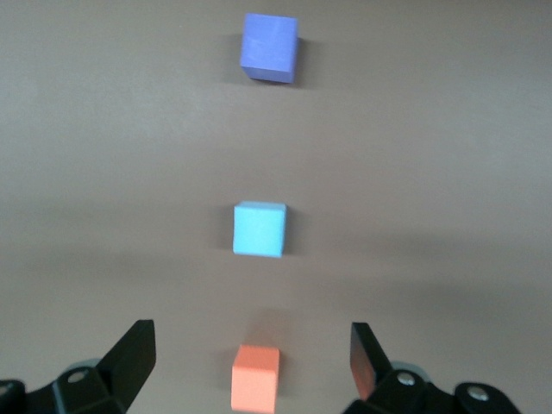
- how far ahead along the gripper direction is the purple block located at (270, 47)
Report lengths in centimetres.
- 24.9 centimetres
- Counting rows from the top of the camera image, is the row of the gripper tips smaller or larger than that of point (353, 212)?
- Larger
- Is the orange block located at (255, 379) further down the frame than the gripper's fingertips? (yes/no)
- Yes
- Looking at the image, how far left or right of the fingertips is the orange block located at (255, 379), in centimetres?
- 1.8 centimetres to the left
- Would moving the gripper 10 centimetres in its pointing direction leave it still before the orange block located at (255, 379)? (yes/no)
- Yes
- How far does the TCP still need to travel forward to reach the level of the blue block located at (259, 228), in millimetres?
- 259 millimetres
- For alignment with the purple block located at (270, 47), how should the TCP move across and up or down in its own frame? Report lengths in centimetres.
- 0.4 centimetres to the right, 21.9 centimetres up
